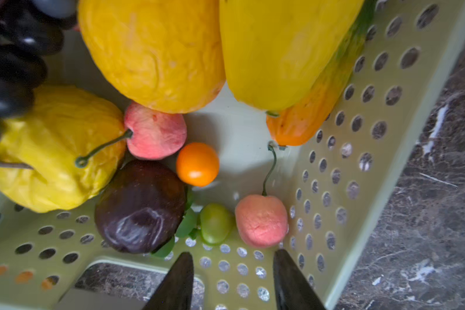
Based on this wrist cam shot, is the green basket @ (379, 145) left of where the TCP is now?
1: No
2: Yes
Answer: 1
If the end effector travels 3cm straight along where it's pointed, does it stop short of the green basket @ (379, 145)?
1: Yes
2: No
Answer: 2
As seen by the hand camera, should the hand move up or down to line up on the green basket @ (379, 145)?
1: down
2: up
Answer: 2
